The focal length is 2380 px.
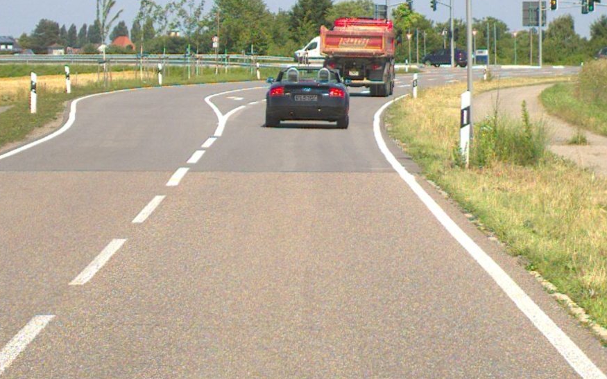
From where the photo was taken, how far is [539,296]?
14.8 meters

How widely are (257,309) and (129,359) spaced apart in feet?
8.28

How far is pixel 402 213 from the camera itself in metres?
22.5

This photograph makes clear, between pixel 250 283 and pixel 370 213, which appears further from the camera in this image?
pixel 370 213

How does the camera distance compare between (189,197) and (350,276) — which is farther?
(189,197)

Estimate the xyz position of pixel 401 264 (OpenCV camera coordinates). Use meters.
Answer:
(0.70, 0.53, 17.11)

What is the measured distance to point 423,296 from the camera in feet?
48.7

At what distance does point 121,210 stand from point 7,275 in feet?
21.6

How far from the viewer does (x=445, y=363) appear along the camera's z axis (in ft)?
38.4

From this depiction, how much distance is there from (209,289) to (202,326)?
1.93 m

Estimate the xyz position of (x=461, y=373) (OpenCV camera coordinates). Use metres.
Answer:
(0.75, 0.86, 11.31)

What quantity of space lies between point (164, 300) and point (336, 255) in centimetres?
328

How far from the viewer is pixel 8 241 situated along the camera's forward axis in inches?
750

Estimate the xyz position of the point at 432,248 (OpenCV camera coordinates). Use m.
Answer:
(1.00, 0.45, 18.45)

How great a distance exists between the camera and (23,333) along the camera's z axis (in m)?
12.8

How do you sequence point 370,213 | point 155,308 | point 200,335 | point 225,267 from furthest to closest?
point 370,213, point 225,267, point 155,308, point 200,335

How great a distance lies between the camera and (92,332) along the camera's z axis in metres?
12.8

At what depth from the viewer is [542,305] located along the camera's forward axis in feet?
47.2

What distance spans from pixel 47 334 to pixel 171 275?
11.4 ft

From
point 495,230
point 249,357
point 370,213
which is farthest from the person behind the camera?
point 370,213

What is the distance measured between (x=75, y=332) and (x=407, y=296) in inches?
110

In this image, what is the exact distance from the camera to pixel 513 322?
13452 millimetres

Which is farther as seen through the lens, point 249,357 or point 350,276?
point 350,276
